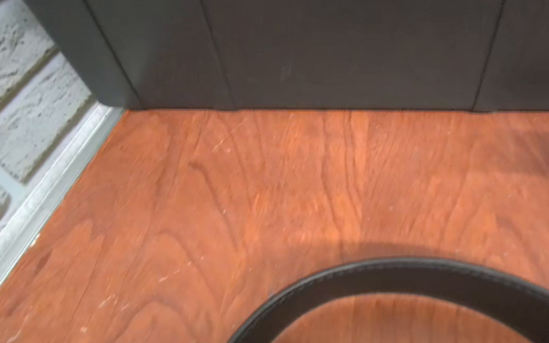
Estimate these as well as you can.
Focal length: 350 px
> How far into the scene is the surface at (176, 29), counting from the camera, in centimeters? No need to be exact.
24 cm
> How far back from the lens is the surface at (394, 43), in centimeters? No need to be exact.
21 cm
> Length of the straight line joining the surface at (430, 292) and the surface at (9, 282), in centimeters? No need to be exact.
23 cm
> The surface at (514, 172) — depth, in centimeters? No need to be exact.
20 cm
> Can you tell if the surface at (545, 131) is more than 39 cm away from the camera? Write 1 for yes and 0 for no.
0
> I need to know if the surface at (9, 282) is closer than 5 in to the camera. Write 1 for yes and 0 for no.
0
